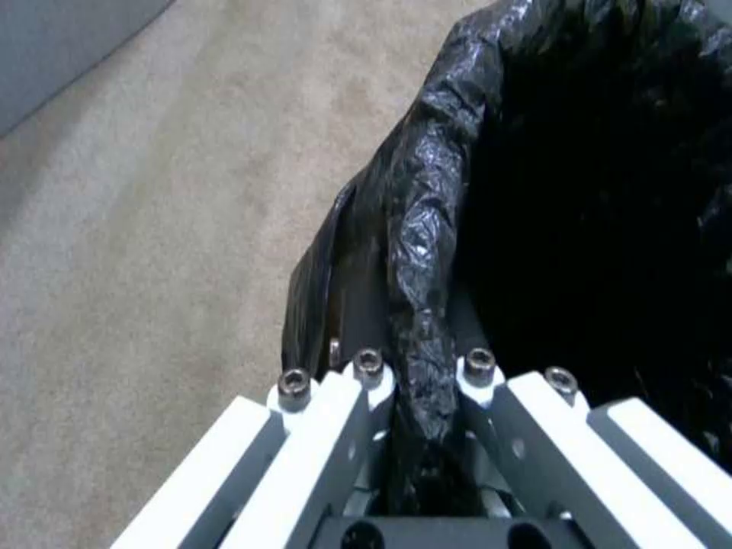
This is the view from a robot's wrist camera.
**Question:** Between the bag at (427, 229) and the point at (396, 250), what's the distance?
**Answer:** About 10 mm

**Question:** Is the gap between the camera and the bag at (427, 229) smaller than 70 mm?
**Answer:** No

**Question:** Estimate depth: the point at (31, 409).
**Answer:** About 387 mm

**Question:** Guess how far the point at (380, 296) is from the lens.
**Answer:** About 115 mm

**Question:** Compute the depth of the point at (396, 250) in camera coordinates.
**Answer:** About 108 mm

